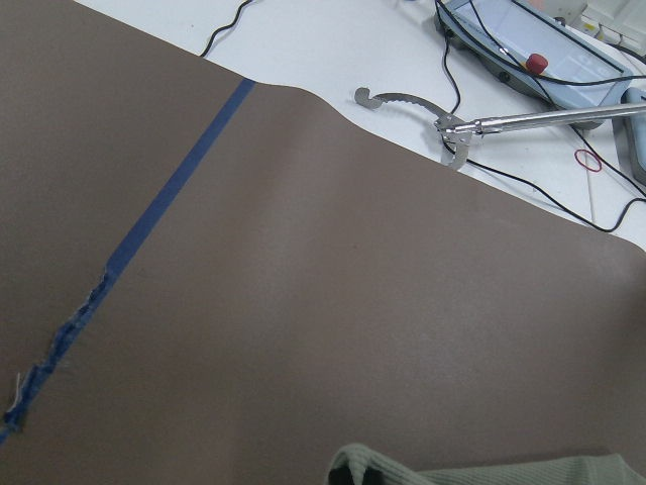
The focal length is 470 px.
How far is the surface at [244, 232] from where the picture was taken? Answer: 0.287 meters
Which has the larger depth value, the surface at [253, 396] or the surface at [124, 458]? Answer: The surface at [253, 396]
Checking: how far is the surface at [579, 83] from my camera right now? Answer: 0.698 meters
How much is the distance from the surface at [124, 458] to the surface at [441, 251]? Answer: 0.226 meters
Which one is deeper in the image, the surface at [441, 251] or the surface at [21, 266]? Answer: The surface at [441, 251]
